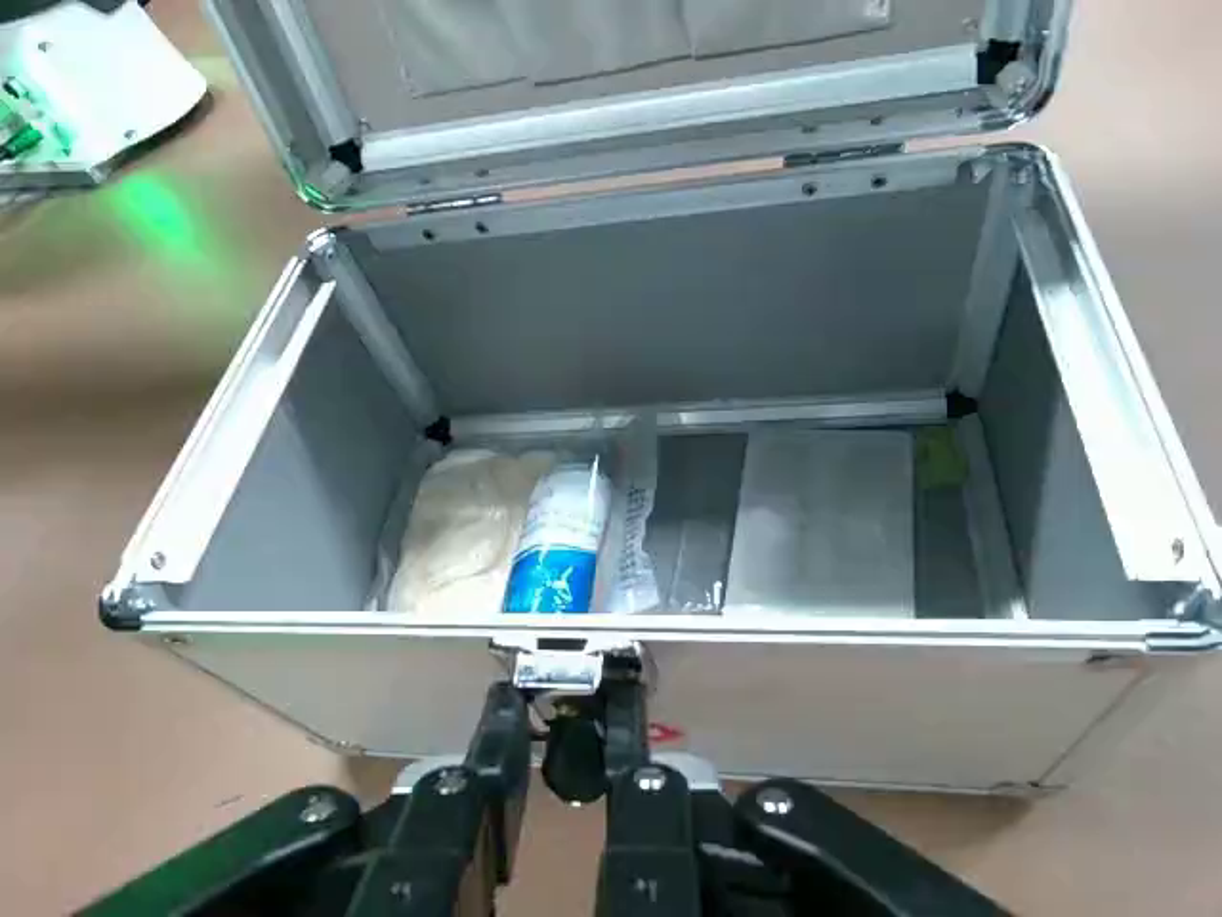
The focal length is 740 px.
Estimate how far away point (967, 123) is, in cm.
22.0
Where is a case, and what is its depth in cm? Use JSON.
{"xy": [860, 281], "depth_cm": 26.1}
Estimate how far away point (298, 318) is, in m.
0.26
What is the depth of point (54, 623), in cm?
34.4
